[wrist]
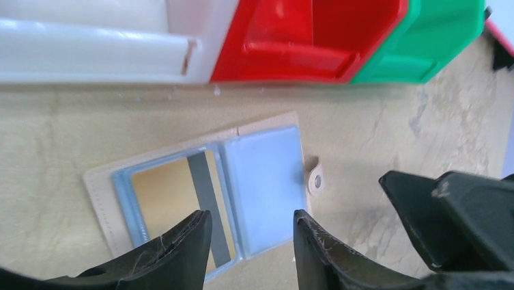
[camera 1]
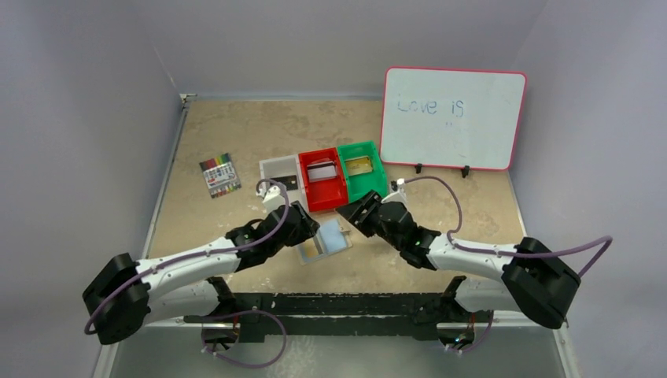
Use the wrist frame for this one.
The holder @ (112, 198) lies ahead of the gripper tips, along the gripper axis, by 0.022 m.
